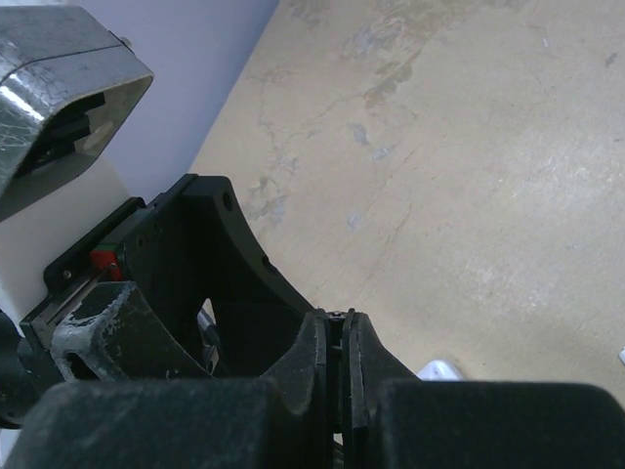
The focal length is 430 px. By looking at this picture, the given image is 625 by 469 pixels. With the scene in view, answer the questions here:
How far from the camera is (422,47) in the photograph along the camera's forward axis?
403 mm

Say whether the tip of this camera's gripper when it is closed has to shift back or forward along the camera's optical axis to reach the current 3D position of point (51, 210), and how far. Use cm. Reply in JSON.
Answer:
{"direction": "back", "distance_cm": 1.9}

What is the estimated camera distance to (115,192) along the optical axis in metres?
0.151

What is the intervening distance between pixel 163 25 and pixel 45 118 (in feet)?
1.850

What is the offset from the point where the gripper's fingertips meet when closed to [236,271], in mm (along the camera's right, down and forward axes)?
(-40, -14, 23)

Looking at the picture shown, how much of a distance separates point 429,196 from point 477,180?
42 mm

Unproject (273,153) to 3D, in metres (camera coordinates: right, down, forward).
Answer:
(-0.045, -0.096, 0.513)

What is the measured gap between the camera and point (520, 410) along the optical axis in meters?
0.031

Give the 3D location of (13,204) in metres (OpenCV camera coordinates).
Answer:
(-0.076, -0.007, 0.113)

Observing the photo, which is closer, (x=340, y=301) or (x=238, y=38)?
(x=340, y=301)

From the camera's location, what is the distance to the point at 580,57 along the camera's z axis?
0.295 m

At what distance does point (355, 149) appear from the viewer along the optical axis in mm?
422

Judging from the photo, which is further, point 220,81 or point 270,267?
point 220,81

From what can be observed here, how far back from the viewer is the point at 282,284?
0.591 ft

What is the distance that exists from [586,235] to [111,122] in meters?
0.270

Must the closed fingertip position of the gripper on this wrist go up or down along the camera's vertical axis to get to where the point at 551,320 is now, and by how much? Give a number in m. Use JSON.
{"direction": "down", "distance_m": 0.027}

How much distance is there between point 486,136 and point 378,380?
29.6 centimetres

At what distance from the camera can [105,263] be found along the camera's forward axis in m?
0.131

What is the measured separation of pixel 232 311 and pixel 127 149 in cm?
51.0

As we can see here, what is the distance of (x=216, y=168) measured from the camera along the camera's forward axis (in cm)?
59.4

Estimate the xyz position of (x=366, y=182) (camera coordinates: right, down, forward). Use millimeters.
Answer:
(52, -49, 400)

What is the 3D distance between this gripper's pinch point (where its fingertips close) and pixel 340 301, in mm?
233

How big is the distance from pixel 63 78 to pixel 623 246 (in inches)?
11.26

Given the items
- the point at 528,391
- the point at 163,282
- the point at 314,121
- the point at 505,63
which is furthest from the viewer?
the point at 314,121

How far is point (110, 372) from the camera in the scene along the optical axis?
0.103 metres

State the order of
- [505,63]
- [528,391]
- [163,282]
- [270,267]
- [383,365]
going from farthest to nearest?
[505,63]
[270,267]
[163,282]
[383,365]
[528,391]

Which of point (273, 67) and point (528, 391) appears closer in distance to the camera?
point (528, 391)
